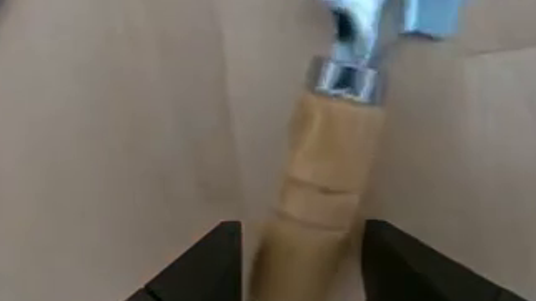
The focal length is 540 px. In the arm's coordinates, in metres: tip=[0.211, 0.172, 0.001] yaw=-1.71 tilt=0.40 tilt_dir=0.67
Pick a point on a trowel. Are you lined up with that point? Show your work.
Trowel: at (353, 64)
Going straight down, the gripper lands at: (297, 240)
Error right in the image ≈ 0.010 m
Error up in the image ≈ 0.035 m
Image right, in the arm's axes = (cos(yaw), sin(yaw)) = (cos(-1.71), sin(-1.71)) = (-0.139, -0.990)
Image up, in the arm's axes = (-sin(yaw), cos(yaw)) = (0.990, -0.139)
Move = error right * image right + error up * image up = 0.010 * (-0.139, -0.990) + 0.035 * (0.990, -0.139) = (0.033, -0.015) m
Goal = tip + move = (0.211, 0.172) + (0.033, -0.015) = (0.244, 0.157) m
Distance to move = sqrt(0.033^2 + (-0.015)^2) = 0.036 m
Lined up (within 0.02 m)? 0.036 >= 0.02, so no
